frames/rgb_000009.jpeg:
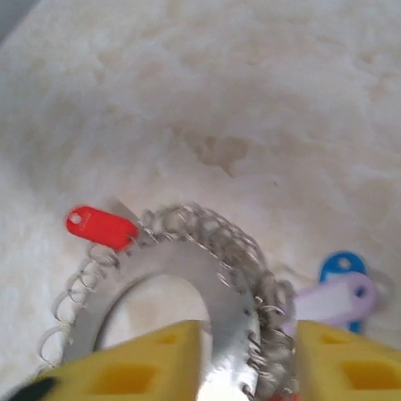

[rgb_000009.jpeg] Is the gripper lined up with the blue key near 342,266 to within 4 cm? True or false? false
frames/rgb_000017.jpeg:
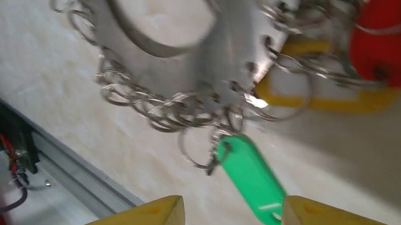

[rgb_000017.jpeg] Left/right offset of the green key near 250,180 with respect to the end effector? right: 0.8 cm
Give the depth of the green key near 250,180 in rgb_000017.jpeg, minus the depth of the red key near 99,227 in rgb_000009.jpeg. -11.2 cm
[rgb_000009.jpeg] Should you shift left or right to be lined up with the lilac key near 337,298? right
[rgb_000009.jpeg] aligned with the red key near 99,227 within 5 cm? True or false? false
